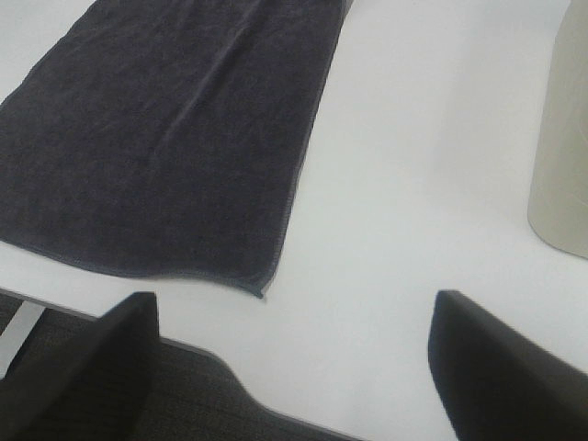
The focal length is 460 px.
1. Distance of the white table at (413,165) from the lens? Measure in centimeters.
43.5 cm
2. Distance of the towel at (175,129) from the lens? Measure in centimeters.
46.1 cm
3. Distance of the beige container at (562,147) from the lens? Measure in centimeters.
34.0 cm
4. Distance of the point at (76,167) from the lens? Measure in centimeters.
43.5 cm
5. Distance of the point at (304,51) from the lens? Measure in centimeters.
52.7 cm
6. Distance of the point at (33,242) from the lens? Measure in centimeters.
39.0 cm
